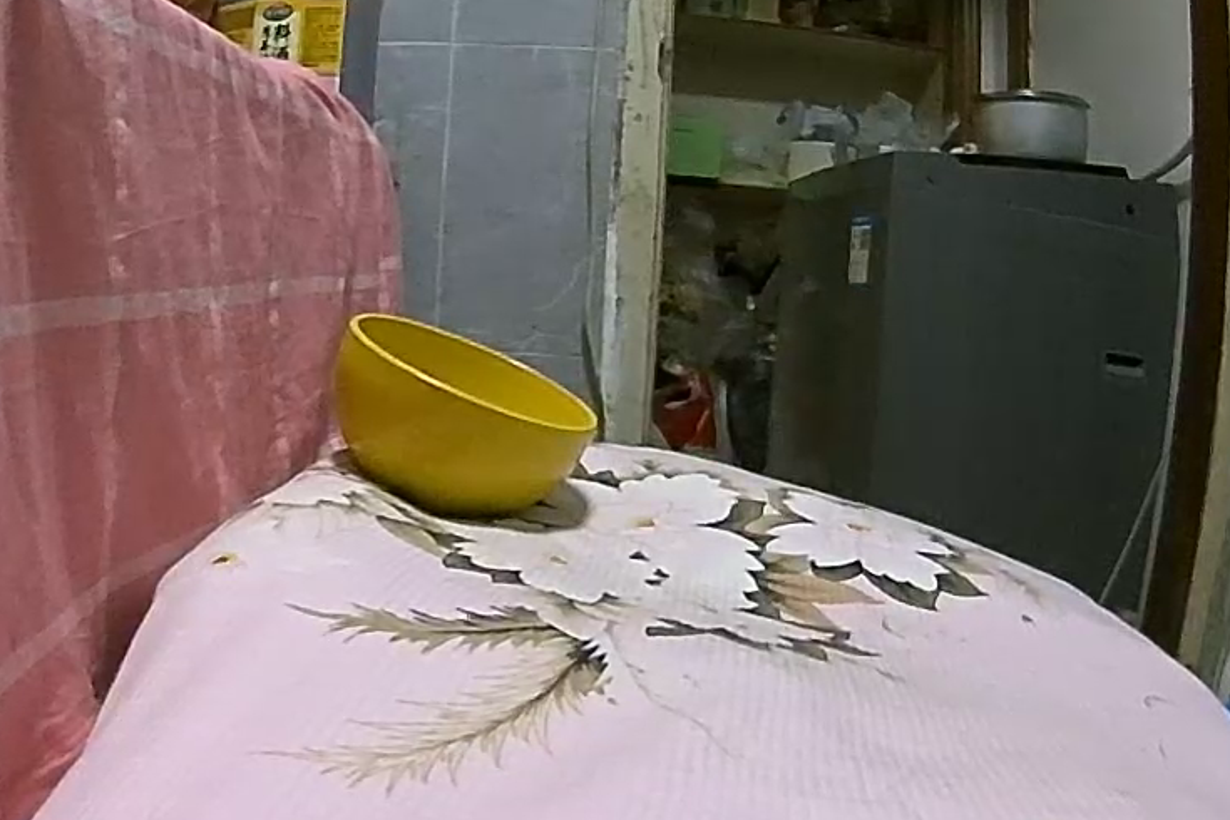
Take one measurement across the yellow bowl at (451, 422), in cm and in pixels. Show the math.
Real size ≈ 12.1 cm
Opposite edges: (336, 368), (560, 479)
Size in pixels = sqrt((560 - 336)^2 + (479 - 368)^2) = 250 px
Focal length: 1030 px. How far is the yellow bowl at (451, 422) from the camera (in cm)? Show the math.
Distance from the camera = focal length * real size / size in pixels = 1030 * 12.1 / 250 = 49.9 cm
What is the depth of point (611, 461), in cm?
61.3
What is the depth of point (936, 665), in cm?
42.1
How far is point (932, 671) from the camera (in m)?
0.410
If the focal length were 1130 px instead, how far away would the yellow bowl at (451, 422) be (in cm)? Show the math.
Distance from the camera = focal length * real size / size in pixels = 1130 * 12.1 / 250 = 54.7 cm
